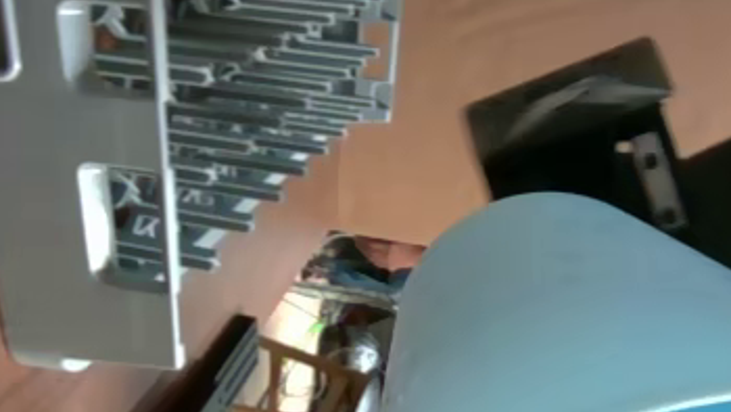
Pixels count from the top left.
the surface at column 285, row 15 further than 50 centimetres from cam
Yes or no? yes
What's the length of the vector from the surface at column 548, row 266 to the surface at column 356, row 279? approximately 329.7 centimetres
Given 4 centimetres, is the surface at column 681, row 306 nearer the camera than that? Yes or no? no
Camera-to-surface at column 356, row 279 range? approximately 337.5 centimetres
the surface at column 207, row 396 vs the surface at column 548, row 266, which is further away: the surface at column 207, row 396
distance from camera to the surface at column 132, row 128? approximately 29.7 centimetres
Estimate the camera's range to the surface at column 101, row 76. approximately 29.9 centimetres
